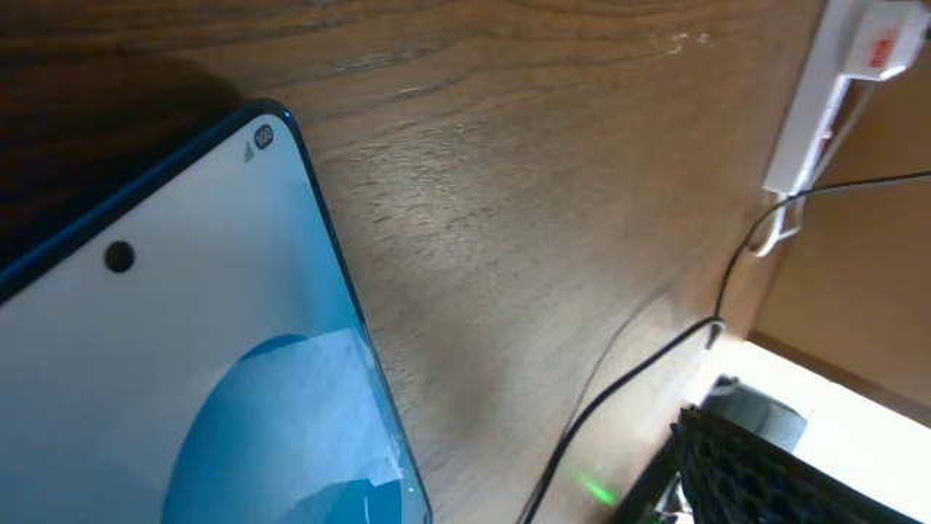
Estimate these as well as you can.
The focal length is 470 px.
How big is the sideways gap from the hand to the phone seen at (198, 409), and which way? Left: 42 millimetres
